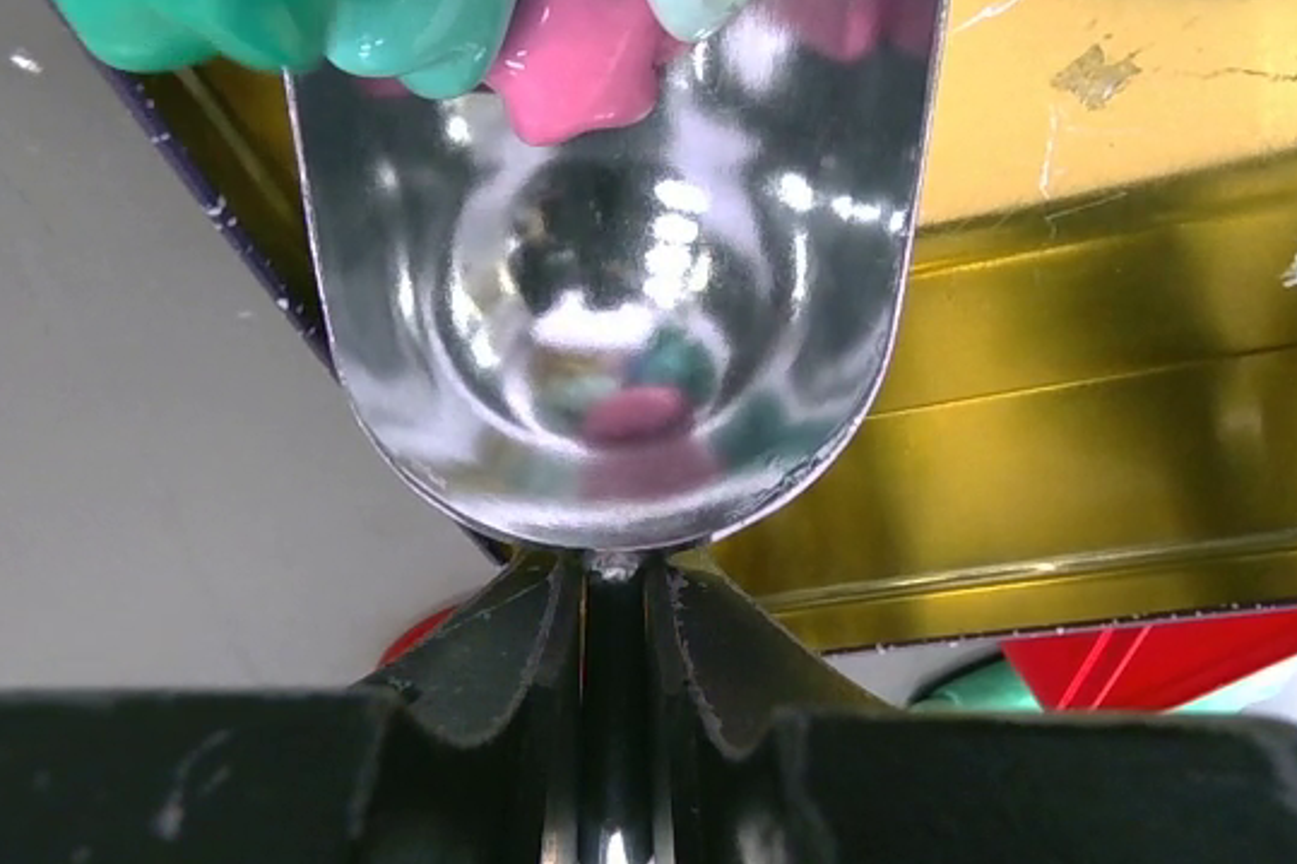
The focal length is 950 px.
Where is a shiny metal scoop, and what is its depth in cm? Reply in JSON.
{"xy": [609, 340], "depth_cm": 10.5}
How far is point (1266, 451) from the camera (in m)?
0.170
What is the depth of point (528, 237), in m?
0.102
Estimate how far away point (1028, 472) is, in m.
0.176
